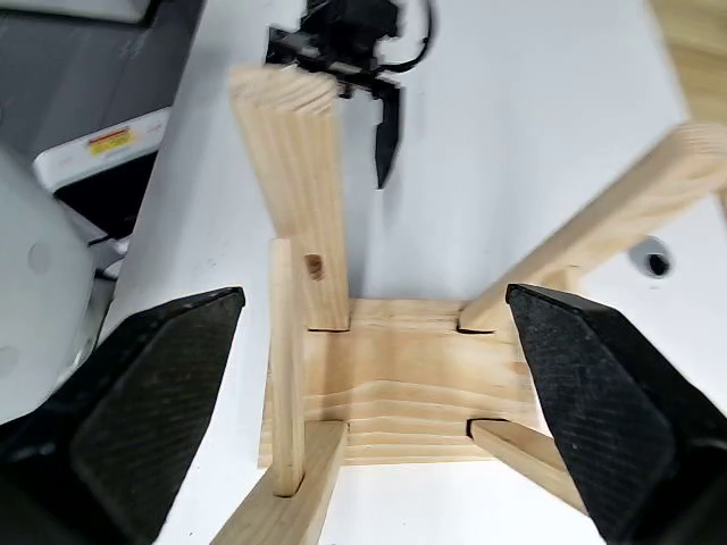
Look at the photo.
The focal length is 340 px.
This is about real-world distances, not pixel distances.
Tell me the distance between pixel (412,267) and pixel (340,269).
The distance is about 17.6 cm.
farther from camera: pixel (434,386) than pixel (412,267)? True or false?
False.
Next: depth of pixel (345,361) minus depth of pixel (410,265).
About -8.1 cm.
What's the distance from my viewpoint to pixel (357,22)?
25.2 cm from the camera.
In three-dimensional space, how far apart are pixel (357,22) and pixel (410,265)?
I get 21.8 cm.
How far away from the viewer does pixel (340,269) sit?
Around 21.3 cm.
